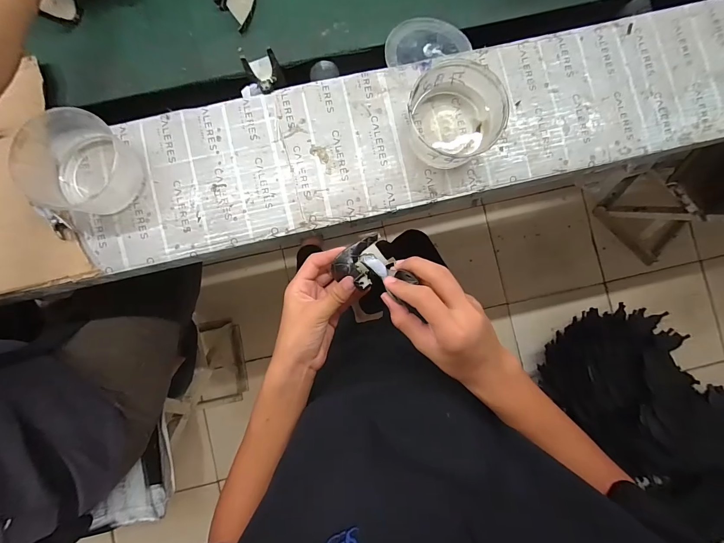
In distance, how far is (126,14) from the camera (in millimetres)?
478

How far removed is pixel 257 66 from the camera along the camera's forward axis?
469 mm

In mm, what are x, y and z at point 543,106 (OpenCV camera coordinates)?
(252, -230, 465)

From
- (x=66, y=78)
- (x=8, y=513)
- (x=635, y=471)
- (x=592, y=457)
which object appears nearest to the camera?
(x=592, y=457)

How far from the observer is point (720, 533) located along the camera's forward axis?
4.076ft

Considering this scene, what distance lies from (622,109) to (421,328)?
1.456 ft

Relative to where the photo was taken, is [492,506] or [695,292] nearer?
[492,506]

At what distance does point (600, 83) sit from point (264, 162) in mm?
481

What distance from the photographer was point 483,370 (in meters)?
0.312

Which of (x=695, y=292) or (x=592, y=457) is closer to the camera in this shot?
(x=592, y=457)

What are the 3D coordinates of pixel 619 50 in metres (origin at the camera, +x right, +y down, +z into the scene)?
(0.366, -0.315, 0.475)

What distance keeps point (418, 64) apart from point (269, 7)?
0.234 meters

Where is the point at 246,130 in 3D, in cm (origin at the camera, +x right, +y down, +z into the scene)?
(-15.7, -19.0, 45.2)

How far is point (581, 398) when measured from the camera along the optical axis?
113.1cm

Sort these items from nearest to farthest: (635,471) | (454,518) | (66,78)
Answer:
1. (454,518)
2. (66,78)
3. (635,471)

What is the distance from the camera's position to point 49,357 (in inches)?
19.39

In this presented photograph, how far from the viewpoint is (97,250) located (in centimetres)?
44.0

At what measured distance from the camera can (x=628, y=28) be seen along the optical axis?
18.71 inches

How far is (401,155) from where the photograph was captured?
0.454 metres

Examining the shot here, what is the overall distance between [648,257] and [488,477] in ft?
5.048

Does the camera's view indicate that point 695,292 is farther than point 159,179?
Yes

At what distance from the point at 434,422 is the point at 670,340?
4.530 feet

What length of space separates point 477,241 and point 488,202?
16.1 centimetres
